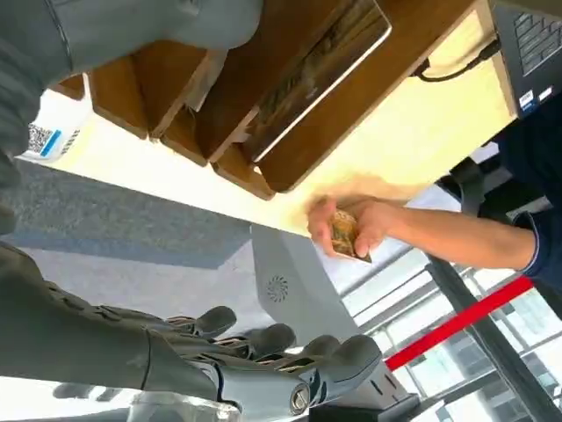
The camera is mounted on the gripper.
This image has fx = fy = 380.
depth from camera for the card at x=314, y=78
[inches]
approx. 4in
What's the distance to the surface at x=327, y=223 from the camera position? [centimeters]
approx. 44cm
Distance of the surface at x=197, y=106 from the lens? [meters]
approx. 0.16m
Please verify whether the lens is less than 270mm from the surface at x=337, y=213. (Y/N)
N
